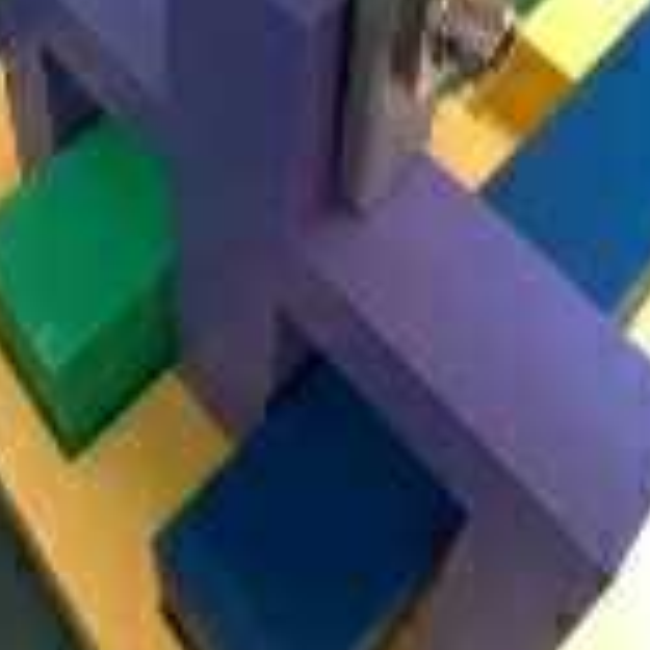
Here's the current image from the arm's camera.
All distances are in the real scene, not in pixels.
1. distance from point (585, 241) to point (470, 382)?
approx. 76 mm
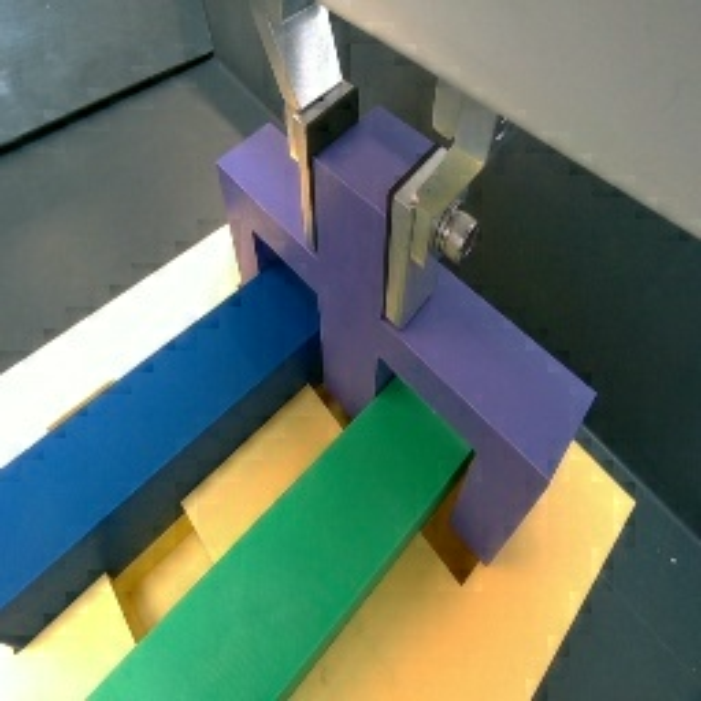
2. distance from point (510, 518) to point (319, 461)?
approx. 69 mm
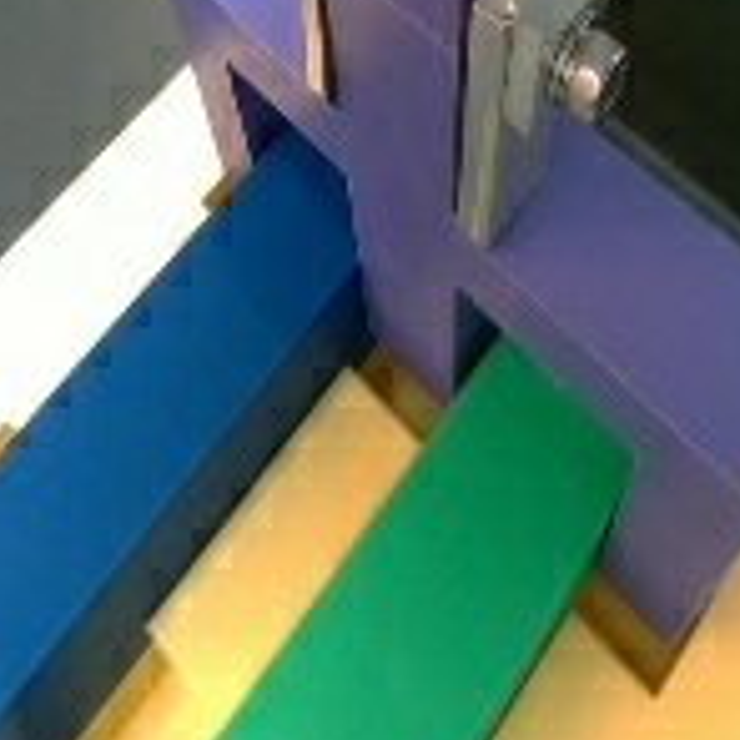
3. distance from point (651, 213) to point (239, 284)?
approx. 98 mm
